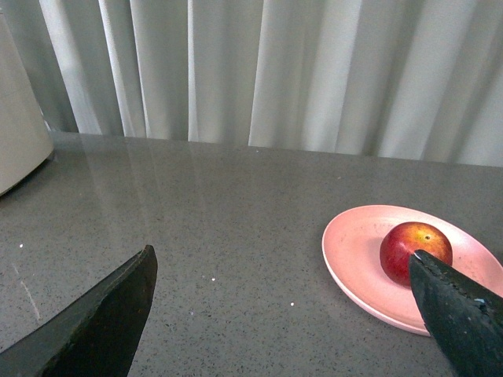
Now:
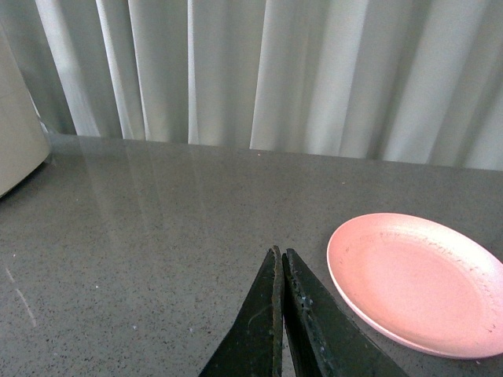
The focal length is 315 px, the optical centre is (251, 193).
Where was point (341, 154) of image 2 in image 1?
[337, 150]
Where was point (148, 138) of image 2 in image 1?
[148, 136]
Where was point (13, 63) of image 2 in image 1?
[19, 61]
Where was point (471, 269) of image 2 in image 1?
[460, 257]
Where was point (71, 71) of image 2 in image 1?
[73, 70]
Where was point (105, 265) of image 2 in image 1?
[109, 255]
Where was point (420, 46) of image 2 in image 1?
[412, 45]
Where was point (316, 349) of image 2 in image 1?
on the gripper
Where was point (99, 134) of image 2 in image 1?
[101, 132]
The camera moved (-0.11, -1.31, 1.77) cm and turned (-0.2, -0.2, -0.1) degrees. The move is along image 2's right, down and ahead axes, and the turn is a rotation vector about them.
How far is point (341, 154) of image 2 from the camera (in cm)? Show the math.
In image 1: (337, 150)
Lens distortion: small
Corrected for the turn = (337, 150) rotated by (0.2, 0.2, 0.1) degrees = (338, 149)
Parallax in y = 149 - 154 = -5 px, too small to triangulate
Depth by eye ≈ 72.2 cm
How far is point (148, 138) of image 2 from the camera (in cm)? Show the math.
In image 1: (148, 136)
Lens distortion: small
Corrected for the turn = (148, 136) rotated by (0.2, 0.2, 0.1) degrees = (149, 135)
Parallax in y = 135 - 138 = -3 px, too small to triangulate
Depth by eye ≈ 77.3 cm
